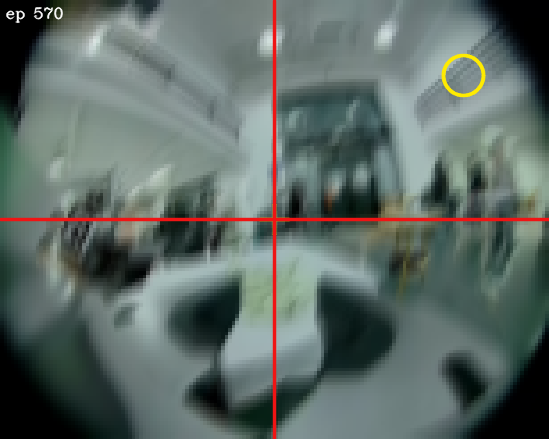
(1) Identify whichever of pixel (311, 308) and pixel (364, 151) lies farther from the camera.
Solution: Pixel (364, 151).
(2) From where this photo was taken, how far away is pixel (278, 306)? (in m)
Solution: 0.26 metres.
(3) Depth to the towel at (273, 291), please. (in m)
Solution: 0.30 metres.
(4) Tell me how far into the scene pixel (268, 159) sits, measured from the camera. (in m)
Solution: 3.54 metres.
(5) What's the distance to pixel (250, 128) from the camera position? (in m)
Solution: 3.53 metres.
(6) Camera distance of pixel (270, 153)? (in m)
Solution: 3.50 metres.
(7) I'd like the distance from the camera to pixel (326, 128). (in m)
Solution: 3.26 metres.
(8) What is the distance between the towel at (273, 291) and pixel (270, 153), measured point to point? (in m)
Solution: 3.79 metres.
